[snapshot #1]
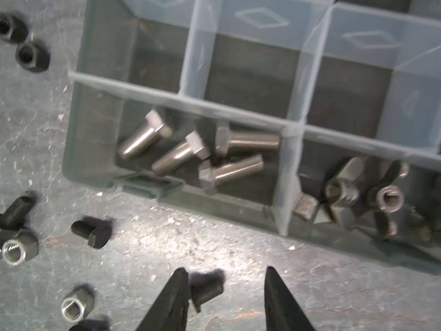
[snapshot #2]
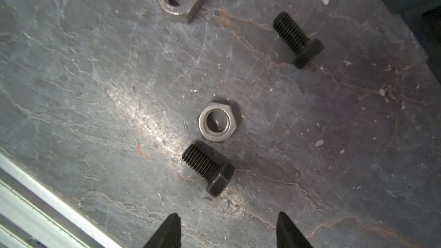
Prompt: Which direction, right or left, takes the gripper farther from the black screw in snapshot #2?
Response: Left

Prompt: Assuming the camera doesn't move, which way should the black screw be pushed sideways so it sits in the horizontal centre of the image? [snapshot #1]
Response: Right

